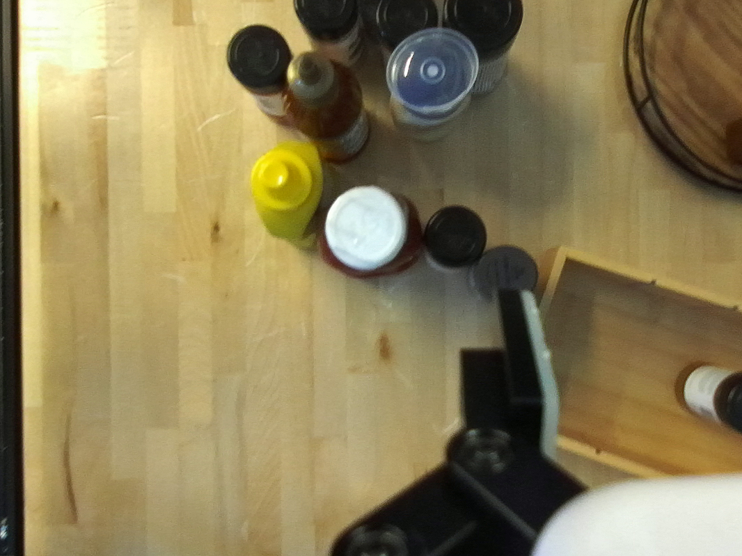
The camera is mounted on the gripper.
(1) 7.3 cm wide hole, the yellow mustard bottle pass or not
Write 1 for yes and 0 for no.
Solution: 1
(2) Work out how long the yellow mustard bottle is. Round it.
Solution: 7 cm
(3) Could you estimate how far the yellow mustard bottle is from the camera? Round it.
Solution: 47 cm
